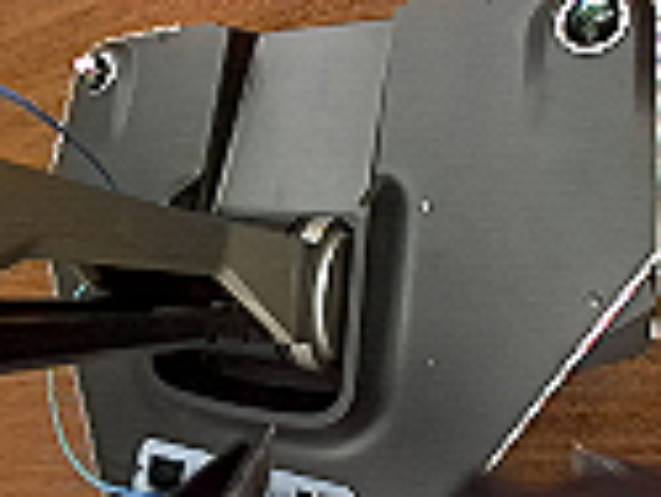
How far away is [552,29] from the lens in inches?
15.98

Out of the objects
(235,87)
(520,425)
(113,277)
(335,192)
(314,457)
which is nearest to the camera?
(113,277)

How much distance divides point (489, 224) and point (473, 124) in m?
0.093

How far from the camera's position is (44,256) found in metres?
0.188

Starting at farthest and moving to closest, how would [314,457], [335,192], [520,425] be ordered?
[335,192]
[314,457]
[520,425]

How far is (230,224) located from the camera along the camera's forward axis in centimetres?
28.0

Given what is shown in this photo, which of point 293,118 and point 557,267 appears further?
point 293,118

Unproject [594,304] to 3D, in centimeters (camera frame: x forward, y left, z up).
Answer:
(35.6, -20.1, -4.2)

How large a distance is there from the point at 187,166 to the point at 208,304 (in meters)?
0.256

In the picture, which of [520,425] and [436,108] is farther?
[436,108]

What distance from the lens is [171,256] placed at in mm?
245

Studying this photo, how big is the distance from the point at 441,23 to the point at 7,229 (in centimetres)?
40.5

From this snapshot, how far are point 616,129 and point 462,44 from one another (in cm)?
15.3

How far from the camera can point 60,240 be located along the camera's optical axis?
19.1cm

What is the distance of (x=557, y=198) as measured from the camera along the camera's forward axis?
0.382 meters

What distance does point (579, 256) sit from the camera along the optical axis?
1.207 feet

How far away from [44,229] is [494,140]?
13.63 inches

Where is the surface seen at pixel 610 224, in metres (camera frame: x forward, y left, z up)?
(0.365, -0.219, 0.019)

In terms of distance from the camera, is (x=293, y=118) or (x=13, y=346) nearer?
(x=13, y=346)

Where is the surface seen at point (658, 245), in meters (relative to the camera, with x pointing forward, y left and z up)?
(0.350, -0.246, 0.002)

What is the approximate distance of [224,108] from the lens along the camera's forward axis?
1.764 ft

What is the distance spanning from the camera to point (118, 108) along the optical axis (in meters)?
0.576

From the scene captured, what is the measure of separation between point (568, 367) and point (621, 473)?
276 millimetres
